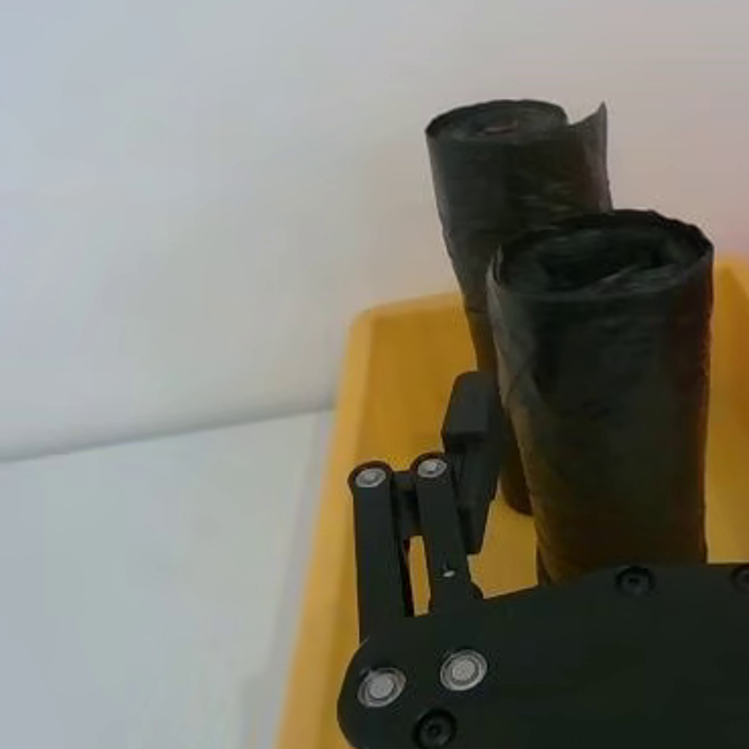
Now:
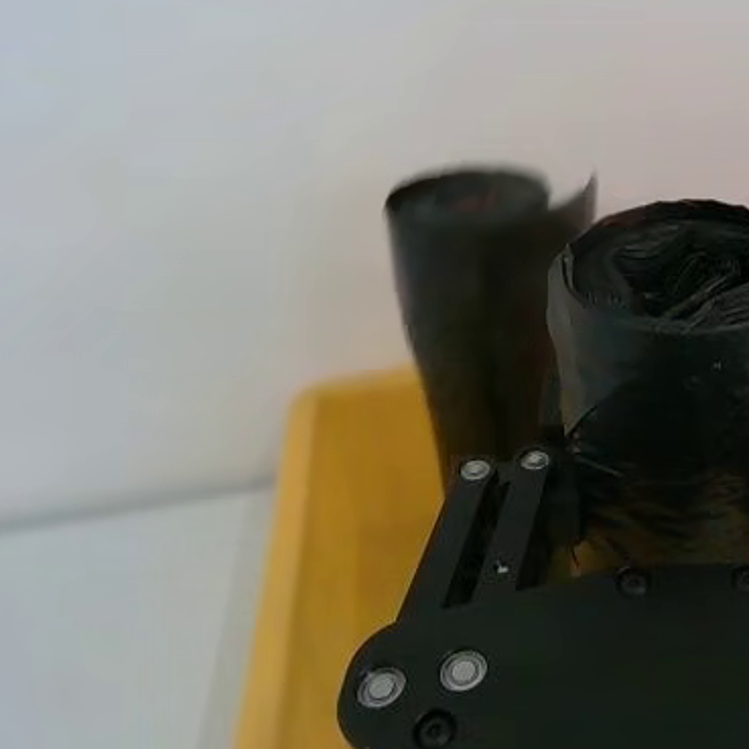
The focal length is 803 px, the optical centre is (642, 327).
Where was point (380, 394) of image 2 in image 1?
[427, 313]
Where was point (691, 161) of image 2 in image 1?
[704, 99]
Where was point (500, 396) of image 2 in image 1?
hidden
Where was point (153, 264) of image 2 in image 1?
[229, 199]
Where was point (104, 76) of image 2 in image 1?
[186, 31]
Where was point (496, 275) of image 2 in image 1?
[520, 186]
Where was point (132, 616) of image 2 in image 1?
[221, 507]
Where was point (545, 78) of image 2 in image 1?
[567, 23]
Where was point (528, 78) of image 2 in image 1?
[553, 24]
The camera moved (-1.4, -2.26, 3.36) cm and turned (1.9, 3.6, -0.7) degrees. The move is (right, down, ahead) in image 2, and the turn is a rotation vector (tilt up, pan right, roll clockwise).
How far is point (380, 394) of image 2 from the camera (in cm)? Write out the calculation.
Same point in image 1: (427, 313)
Lens distortion: small
With the camera's turn undone = (427, 313) rotated by (-1.9, -3.6, 0.7) degrees = (372, 337)
Parallax in y = 337 - 394 = -57 px
Pixels from centre = 337 - 327 = 10 px
Depth = (focal length × move down - pixels from centre × move ahead) / parallax = (803 × (-2.26) - 10 × 3.36) / (-57) = (-1814.78 - 33.6) / (-57) = -1848.38 / (-57) = 32.4 cm
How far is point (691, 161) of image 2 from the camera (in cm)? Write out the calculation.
Same point in image 1: (704, 99)
Lens distortion: small
With the camera's turn undone = (704, 99) rotated by (-1.9, -3.6, 0.7) degrees = (656, 129)
Parallax in x = 656 - 691 = -35 px
Pixels from centre = 656 - 642 = 14 px
Depth = (focal length × move right - pixels from centre × move ahead) / parallax = (803 × (-1.4) - 14 × 3.36) / (-35) = (-1124.2 - 47.04) / (-35) = -1171.24 / (-35) = 33.5 cm
